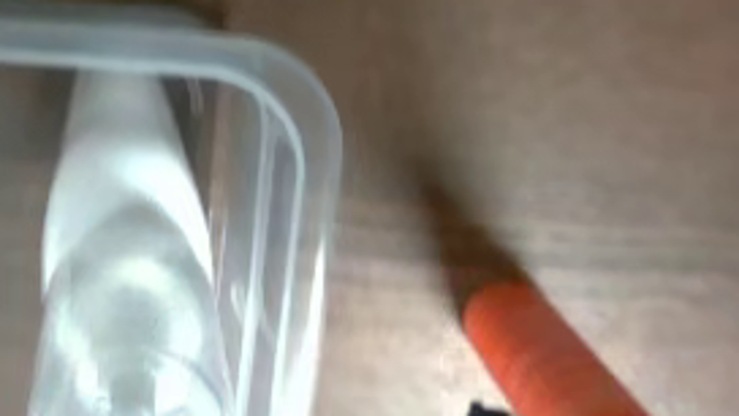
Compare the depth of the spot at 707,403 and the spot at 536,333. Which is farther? the spot at 707,403
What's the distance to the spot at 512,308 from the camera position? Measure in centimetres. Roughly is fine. 28 cm
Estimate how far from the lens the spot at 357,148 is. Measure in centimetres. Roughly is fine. 27 cm
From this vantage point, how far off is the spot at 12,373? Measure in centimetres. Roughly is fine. 27 cm
